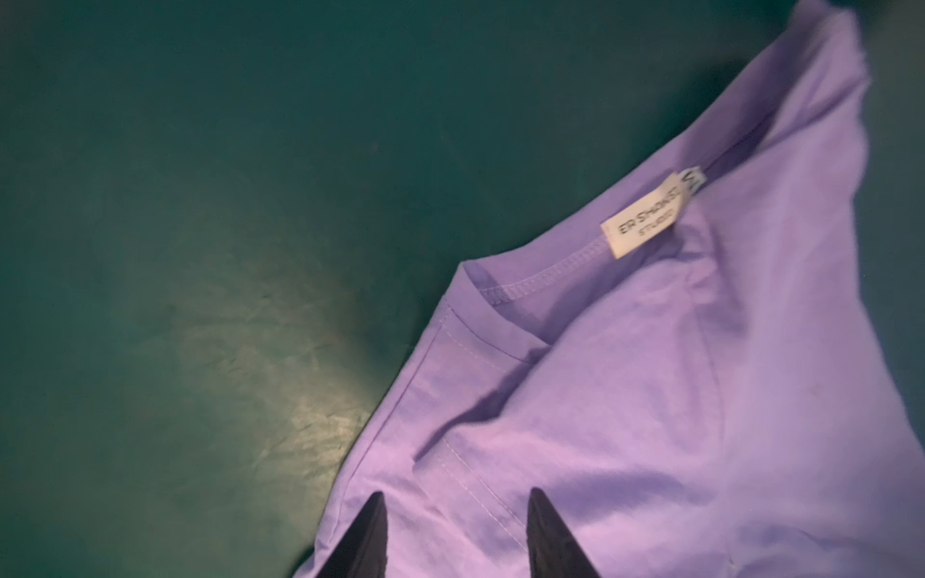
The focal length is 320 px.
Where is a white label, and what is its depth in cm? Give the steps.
Location: (646, 220)
Edges: (608, 244), (704, 175)
Apparent size = √((704 - 608)² + (244 - 175)²) = 118 px
Actual size ≈ 5.0 cm
Depth = focal length · actual size / apparent size = 320 · 5.0 / 118 = 13.6 cm
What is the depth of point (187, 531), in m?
0.133
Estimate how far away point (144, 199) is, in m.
0.112
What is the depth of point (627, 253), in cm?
14.1
